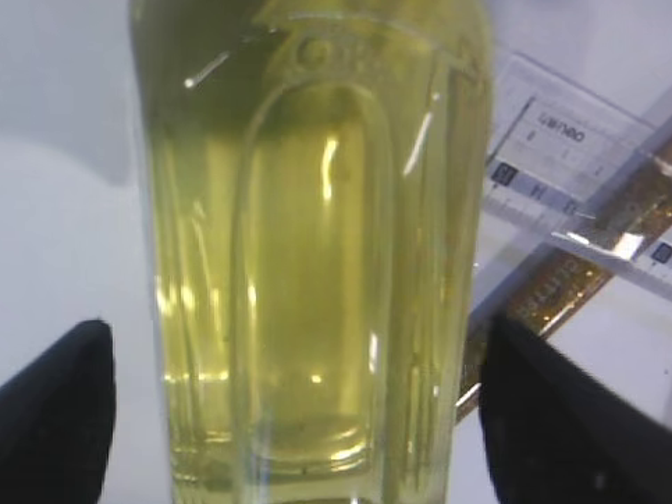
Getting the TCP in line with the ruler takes 6cm right and 2cm up.
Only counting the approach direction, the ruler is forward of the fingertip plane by 6cm.
